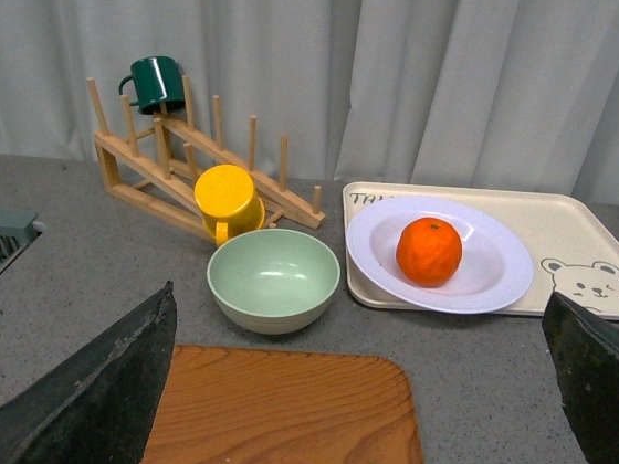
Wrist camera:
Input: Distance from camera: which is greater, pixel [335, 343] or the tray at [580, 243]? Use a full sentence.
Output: Ranking pixel [335, 343] and the tray at [580, 243] by depth, the farther comes out as the tray at [580, 243].
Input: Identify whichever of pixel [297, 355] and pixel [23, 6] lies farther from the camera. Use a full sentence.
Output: Seen from the camera, of pixel [297, 355] and pixel [23, 6] the further one is pixel [23, 6].
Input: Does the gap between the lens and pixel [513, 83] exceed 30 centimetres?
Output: Yep
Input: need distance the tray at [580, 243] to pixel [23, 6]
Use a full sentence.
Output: Going straight from the tray at [580, 243] to pixel [23, 6] covers 86.4 centimetres.
